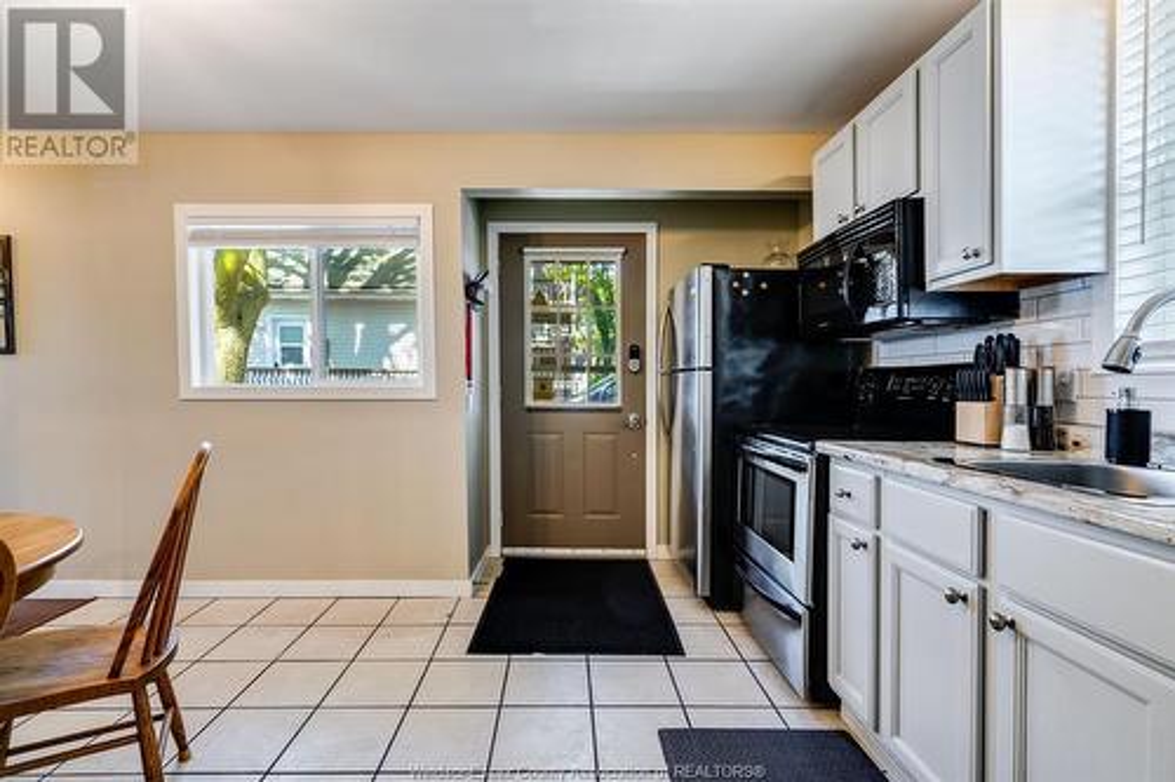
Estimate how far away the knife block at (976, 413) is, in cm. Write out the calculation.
Edges: (990, 373), (990, 447)
Physical span ~ 22.9 cm
Span in the image = 447 - 373 = 74 px
Focal length ~ 630 px
Distance from the camera = focal length * physical span / span in the image = 630 * 22.9 / 74 = 195.0 cm
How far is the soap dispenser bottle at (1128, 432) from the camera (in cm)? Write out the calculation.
Edges: (1130, 386), (1126, 466)
Physical span ~ 19.6 cm
Span in the image = sqrt((1130 - 1126)**2 + (466 - 386)**2) = 80 px
Distance from the camera = focal length * physical span / span in the image = 630 * 19.6 / 80 = 154.3 cm
